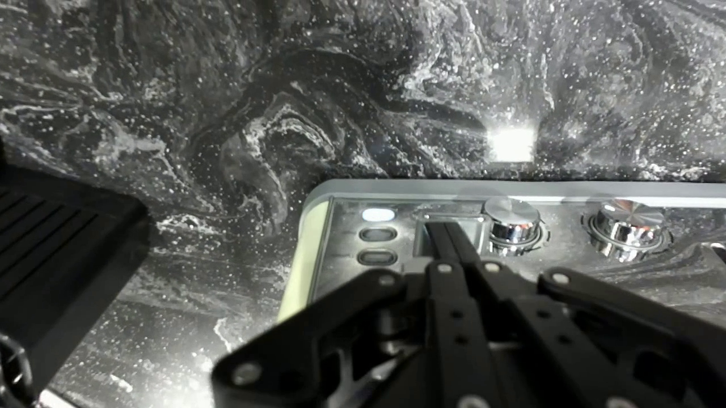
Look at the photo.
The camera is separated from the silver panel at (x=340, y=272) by 0.177 m.
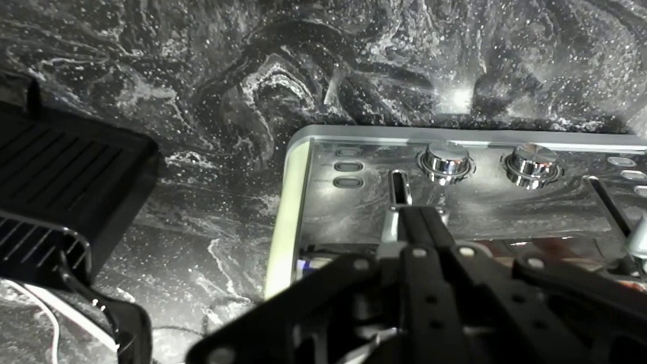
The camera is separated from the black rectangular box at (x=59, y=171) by 0.272 m.
